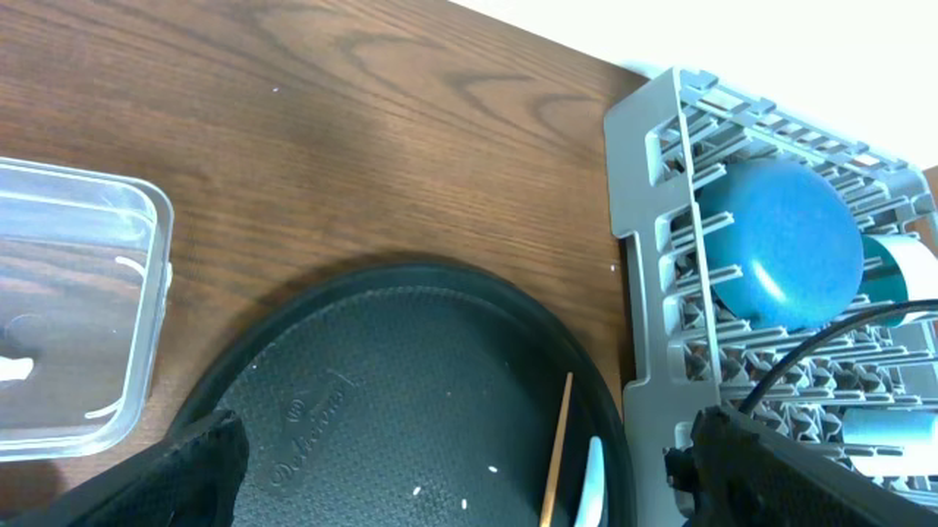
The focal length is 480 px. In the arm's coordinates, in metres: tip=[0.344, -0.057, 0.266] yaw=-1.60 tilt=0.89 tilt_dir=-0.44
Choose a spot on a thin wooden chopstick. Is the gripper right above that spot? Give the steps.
Thin wooden chopstick: at (564, 403)
Where the gripper would land: (293, 428)
Gap right in the picture ≈ 0.224 m
Gap up in the picture ≈ 0.025 m
Picture right, in the arm's axes = (cos(yaw), sin(yaw)) = (cos(-1.60), sin(-1.60)) = (-0.029, -1.000)
Picture up, in the arm's axes = (-sin(yaw), cos(yaw)) = (1.000, -0.029)
Move = gap right × picture right + gap up × picture up = 0.224 × (-0.029, -1.000) + 0.025 × (1.000, -0.029) = (0.019, -0.225) m
Goal = tip + move = (0.344, -0.057) + (0.019, -0.225) = (0.363, -0.282) m
Distance to move = √(0.019² + (-0.225)²) = 0.226 m
Lined up (within 0.02 m)? 0.226 ≥ 0.02, so no
